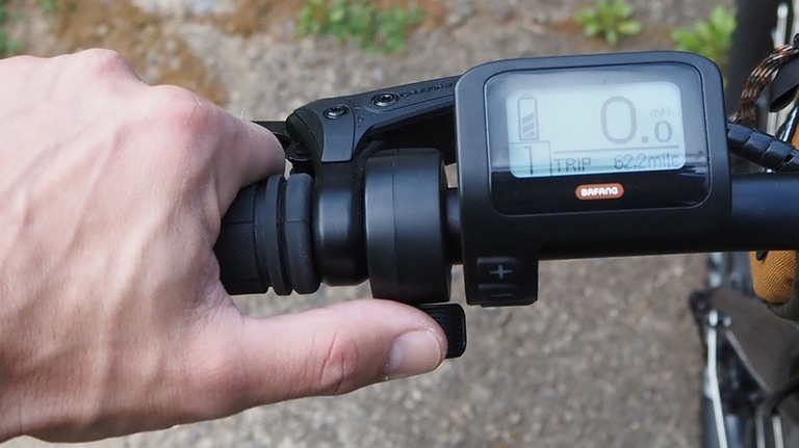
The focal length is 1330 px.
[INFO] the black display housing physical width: 77 mm.
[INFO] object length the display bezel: 59 mm.
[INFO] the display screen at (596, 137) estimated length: 59 mm.
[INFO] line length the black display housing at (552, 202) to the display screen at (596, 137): 21 mm.
